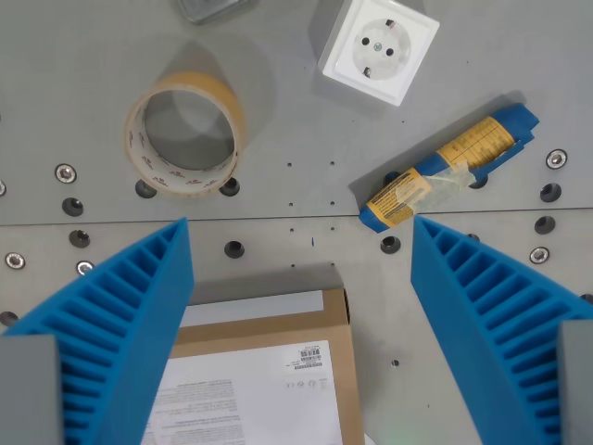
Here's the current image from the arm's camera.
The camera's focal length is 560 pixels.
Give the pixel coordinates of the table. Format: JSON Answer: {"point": [306, 184]}
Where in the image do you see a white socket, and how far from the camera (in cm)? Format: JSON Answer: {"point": [379, 48], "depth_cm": 39.9}
